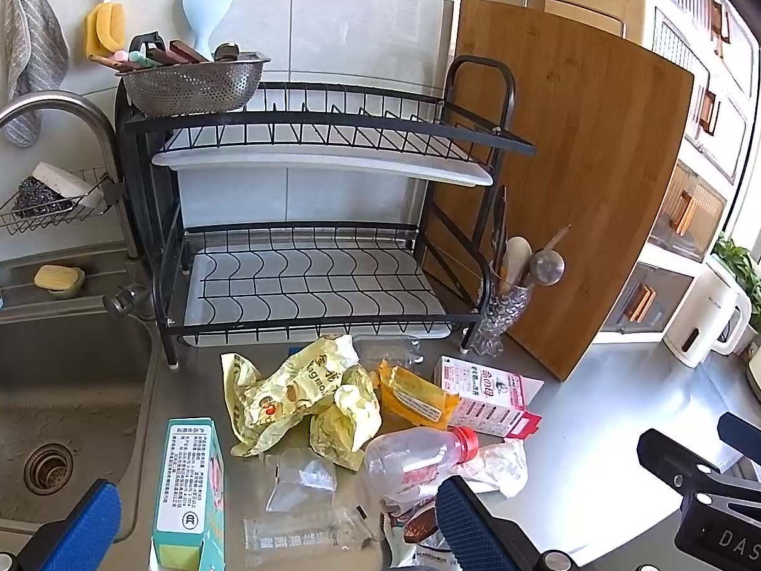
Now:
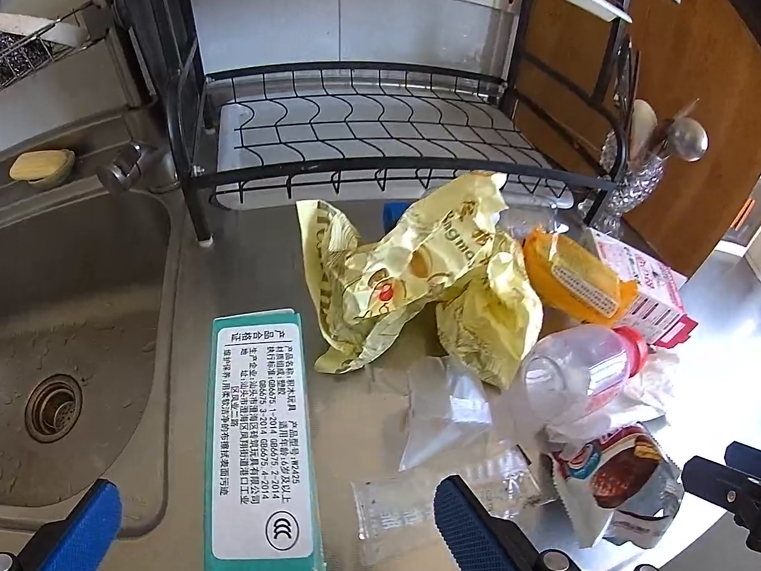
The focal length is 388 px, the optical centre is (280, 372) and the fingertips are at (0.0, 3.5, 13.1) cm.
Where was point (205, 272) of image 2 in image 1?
[172, 385]
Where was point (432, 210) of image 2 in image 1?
[301, 361]
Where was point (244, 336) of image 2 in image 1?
[184, 430]
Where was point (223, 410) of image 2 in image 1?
[169, 465]
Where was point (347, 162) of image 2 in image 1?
[263, 323]
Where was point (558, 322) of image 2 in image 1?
[398, 425]
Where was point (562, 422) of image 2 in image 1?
[390, 492]
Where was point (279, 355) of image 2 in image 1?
[199, 441]
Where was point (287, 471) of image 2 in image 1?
[195, 494]
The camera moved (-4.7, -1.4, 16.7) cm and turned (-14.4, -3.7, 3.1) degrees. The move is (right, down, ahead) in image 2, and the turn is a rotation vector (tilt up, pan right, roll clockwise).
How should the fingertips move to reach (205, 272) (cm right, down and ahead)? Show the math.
Match in image 1: (172, 385)
Lens distortion: too large to triangulate
Depth by eye: about 30.2 cm
Right of the camera: about -6.1 cm
Down from the camera: about -8.1 cm
Offset = (right, down, depth) - fingertips = (-6.1, -8.1, 30.2) - (0.0, 3.5, 13.1) = (-6.1, -11.6, 17.1) cm
Would the fingertips close on that exact spot? no
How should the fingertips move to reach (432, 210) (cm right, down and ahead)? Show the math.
Match in image 1: (301, 361)
Lens distortion: too large to triangulate
Depth by eye: about 19.9 cm
Right of the camera: about 8.8 cm
Down from the camera: about -9.4 cm
Offset = (right, down, depth) - fingertips = (8.8, -9.4, 19.9) - (0.0, 3.5, 13.1) = (8.8, -12.9, 6.8) cm
Would the fingertips close on that exact spot? no
